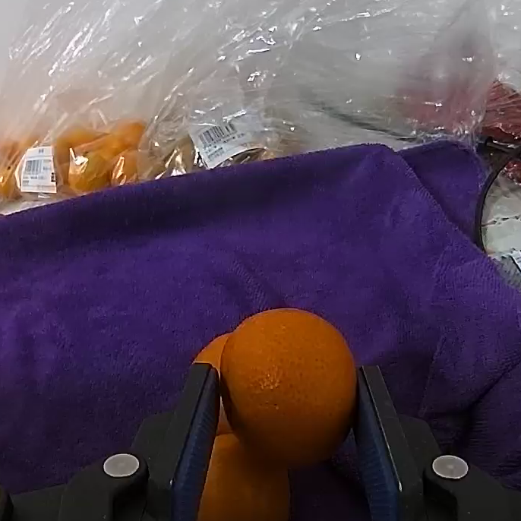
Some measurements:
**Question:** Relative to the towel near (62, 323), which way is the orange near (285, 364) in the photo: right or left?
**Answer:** Right

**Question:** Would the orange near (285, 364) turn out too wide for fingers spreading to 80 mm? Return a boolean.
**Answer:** False

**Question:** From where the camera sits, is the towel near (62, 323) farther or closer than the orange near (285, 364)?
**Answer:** Farther

